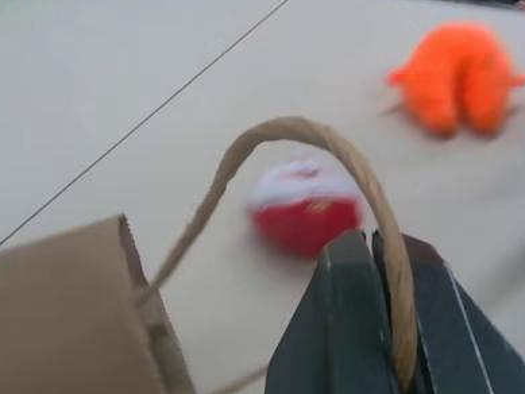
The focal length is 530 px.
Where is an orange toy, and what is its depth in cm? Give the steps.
Position in the image: (460, 74)
Edges: (421, 41), (503, 123)
Size in the image = sqrt((503 - 421)^2 + (123 - 41)^2) = 116 px
Physical size ≈ 9.1 cm
Distance = focal length * physical size / size in the image = 530 * 9.1 / 116 = 41.6 cm
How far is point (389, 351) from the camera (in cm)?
6.2
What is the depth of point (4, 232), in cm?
33.6
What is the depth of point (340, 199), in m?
0.273
